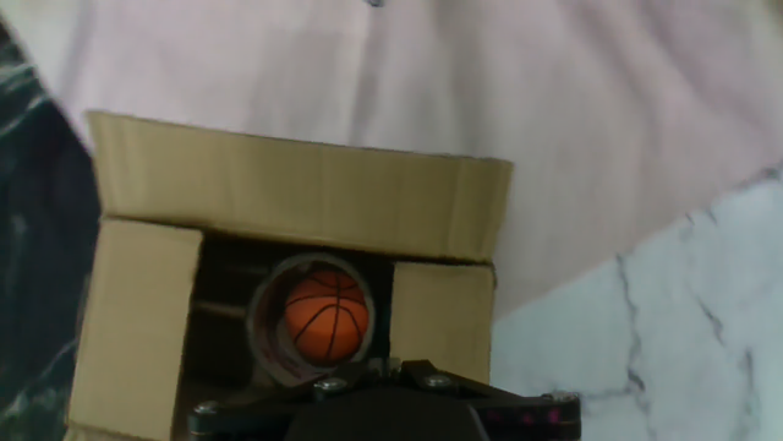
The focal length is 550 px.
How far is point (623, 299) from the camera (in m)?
0.42
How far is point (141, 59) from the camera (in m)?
0.43
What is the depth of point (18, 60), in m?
0.43
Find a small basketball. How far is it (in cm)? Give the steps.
Location: (327, 316)
Edges: (290, 333), (363, 301)
Size in the image = √((363 - 290)² + (333 - 301)²) = 80 px
Physical size ≈ 5.2 cm
Depth = focal length · physical size / size in the image = 550 · 5.2 / 80 = 35.8 cm
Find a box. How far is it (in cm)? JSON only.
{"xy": [202, 188], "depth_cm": 27.0}
